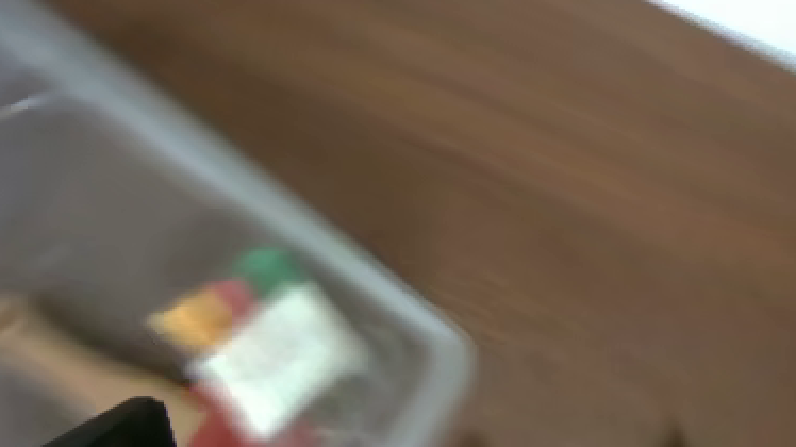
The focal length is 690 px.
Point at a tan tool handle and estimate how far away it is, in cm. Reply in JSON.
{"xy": [9, 335], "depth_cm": 36.0}
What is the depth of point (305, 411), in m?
0.379
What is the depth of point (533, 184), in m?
0.428
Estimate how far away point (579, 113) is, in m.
0.444
